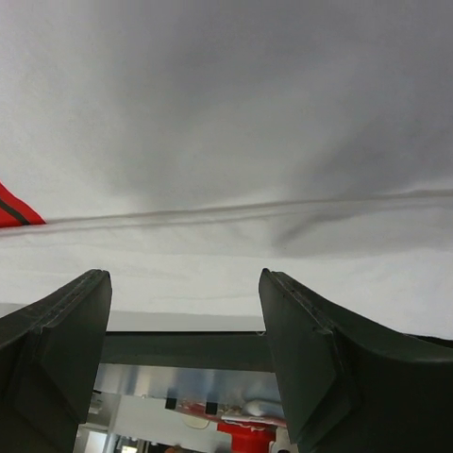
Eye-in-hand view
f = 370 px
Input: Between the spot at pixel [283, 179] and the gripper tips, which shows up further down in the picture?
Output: the gripper tips
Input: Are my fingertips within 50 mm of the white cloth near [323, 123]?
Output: no
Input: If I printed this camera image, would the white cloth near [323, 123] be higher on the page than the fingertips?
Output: yes
